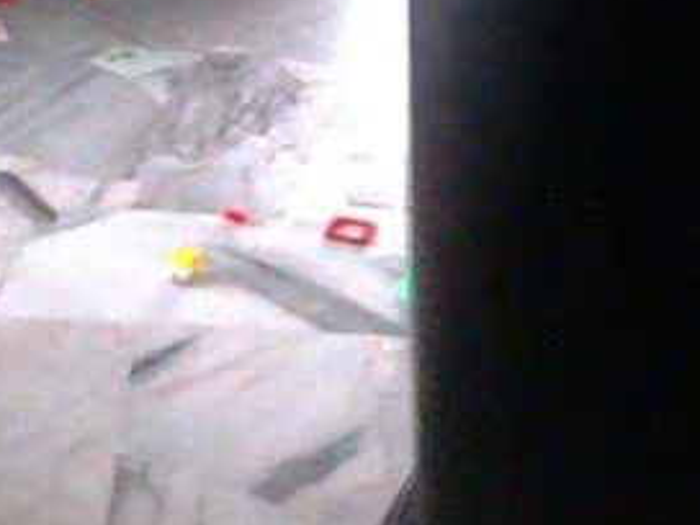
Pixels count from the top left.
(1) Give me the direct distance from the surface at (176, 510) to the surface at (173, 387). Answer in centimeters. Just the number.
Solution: 21.1
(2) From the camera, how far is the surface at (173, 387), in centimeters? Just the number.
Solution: 133.6
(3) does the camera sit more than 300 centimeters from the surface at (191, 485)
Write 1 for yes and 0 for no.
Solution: 0
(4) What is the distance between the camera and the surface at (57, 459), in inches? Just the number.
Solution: 48.2
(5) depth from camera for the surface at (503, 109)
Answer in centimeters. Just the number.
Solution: 5.1
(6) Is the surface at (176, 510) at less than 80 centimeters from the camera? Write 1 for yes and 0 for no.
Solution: 0
